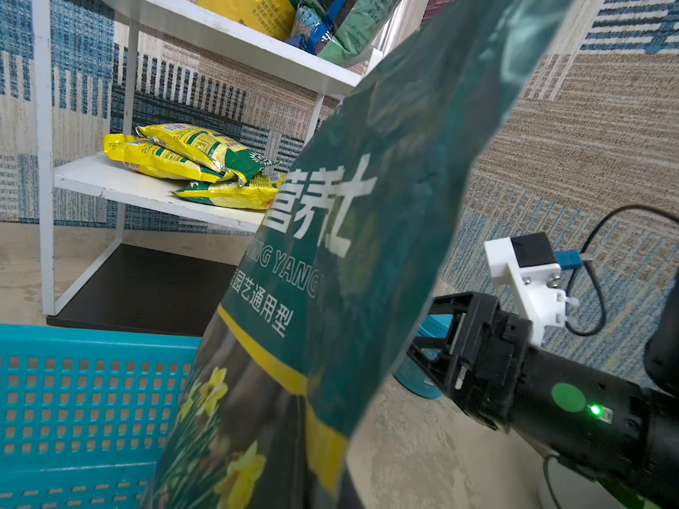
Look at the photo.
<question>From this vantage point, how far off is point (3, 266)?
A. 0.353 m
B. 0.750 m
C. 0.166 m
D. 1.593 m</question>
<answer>A.</answer>
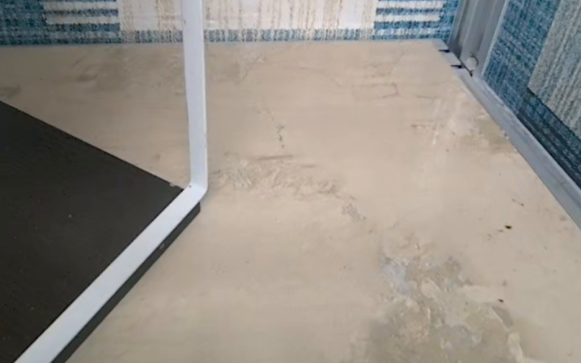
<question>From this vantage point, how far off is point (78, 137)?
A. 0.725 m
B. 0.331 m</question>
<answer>B.</answer>
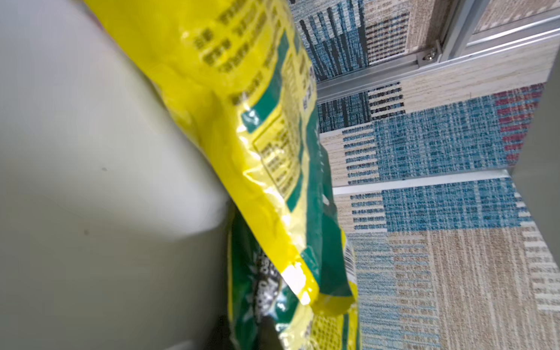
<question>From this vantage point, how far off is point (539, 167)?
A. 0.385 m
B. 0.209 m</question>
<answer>B.</answer>
